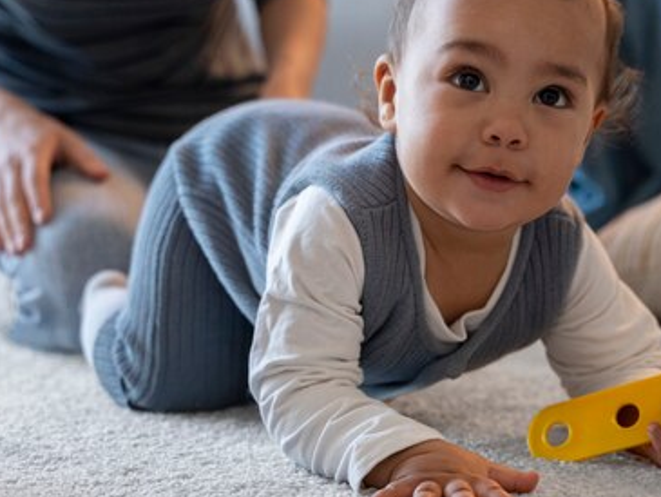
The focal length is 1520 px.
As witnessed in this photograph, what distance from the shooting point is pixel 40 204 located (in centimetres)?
137

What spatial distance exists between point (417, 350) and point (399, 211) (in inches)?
3.9

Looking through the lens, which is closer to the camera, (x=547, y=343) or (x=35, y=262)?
(x=547, y=343)

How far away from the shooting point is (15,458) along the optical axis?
96 cm

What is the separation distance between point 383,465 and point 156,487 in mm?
134

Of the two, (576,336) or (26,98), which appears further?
(26,98)

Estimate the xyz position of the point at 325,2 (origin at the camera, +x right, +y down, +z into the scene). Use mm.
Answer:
(-6, -256, 1584)

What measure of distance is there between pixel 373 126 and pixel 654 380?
288 mm

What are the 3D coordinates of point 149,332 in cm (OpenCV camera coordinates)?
(-13, 6, 111)

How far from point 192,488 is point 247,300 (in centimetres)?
19

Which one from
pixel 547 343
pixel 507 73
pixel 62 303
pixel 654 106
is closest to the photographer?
pixel 507 73

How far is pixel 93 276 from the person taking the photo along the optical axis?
1.38m

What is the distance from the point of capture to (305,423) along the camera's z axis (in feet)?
2.95

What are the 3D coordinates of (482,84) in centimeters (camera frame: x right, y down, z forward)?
(9, -10, 88)

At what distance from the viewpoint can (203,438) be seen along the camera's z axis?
103 cm

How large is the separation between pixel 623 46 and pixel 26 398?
36.3 inches

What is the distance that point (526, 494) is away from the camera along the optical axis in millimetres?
871

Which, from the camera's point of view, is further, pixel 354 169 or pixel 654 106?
pixel 654 106

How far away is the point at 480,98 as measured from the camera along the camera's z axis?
873mm

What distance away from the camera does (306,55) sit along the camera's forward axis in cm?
151

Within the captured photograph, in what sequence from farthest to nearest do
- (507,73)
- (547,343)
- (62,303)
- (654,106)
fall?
(654,106)
(62,303)
(547,343)
(507,73)

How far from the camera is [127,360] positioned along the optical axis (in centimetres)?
112

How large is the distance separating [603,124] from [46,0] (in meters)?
0.63
